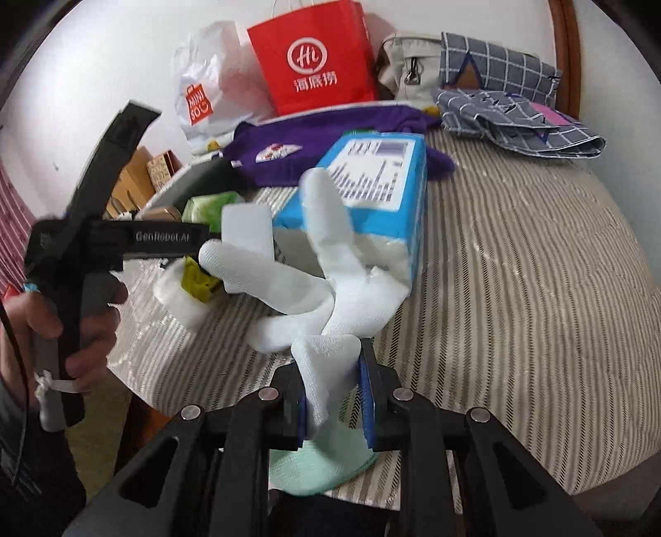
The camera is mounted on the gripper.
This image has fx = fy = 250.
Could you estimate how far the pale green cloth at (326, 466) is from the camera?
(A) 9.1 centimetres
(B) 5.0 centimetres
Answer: (A)
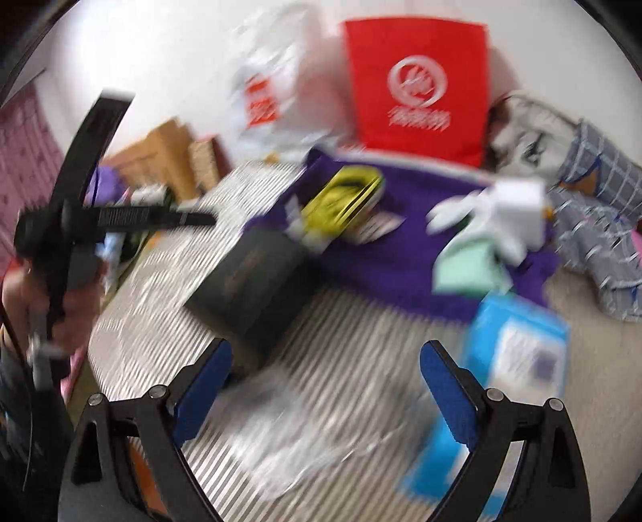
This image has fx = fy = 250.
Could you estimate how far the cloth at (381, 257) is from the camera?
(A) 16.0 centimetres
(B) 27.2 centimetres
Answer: (B)
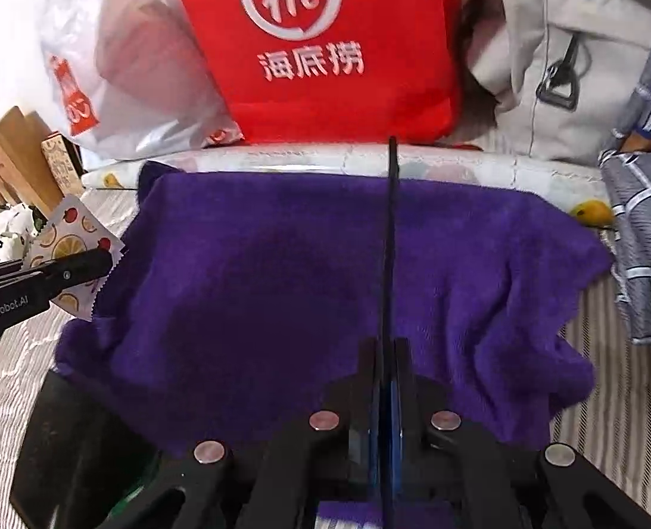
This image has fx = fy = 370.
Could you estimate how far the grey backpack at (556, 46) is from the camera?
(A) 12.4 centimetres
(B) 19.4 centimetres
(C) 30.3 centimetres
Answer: (B)
